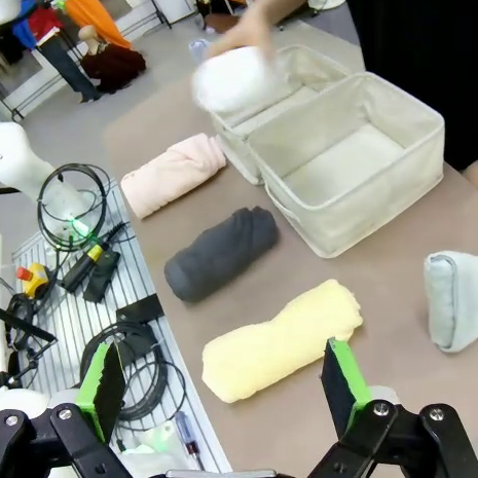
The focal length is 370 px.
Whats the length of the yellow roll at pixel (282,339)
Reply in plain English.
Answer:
About 24.2 cm, I think.
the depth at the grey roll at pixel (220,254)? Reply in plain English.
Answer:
Estimated at 61.1 cm.
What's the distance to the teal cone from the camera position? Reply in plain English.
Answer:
About 37.0 cm.
